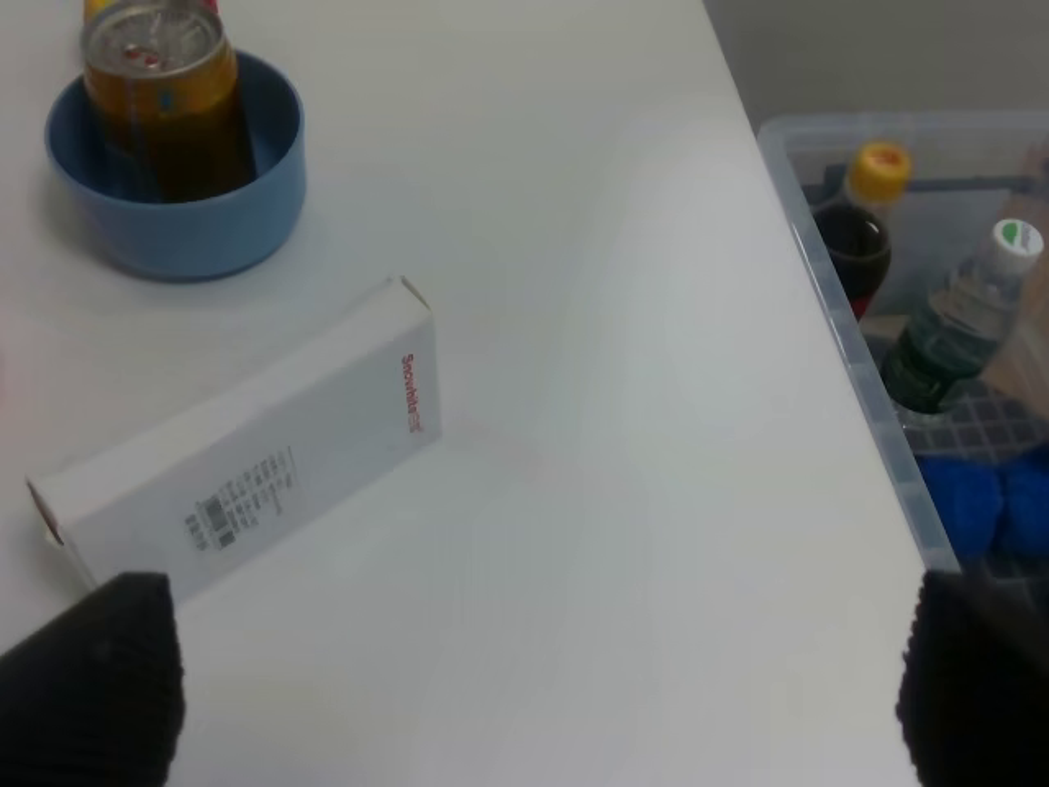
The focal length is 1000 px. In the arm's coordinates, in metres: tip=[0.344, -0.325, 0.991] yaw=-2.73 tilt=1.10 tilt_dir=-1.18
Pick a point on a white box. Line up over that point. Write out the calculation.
White box: at (248, 461)
Where the gripper would land: below the image
Error right in the image: about -0.089 m
Error up in the image: about 0.163 m
Image right, in the arm's axes = (cos(yaw), sin(yaw)) = (cos(-2.73), sin(-2.73)) = (-0.916, -0.400)
Image up, in the arm's axes = (-sin(yaw), cos(yaw)) = (0.400, -0.916)
Move = error right * image right + error up * image up = -0.089 * (-0.916, -0.400) + 0.163 * (0.400, -0.916) = (0.147, -0.114) m
Goal = tip + move = (0.344, -0.325) + (0.147, -0.114) = (0.491, -0.439) m
Length of the move = sqrt(0.147^2 + (-0.114)^2) = 0.186 m
Lined up before moving (within 0.02 m)? 0.186 >= 0.02, so no
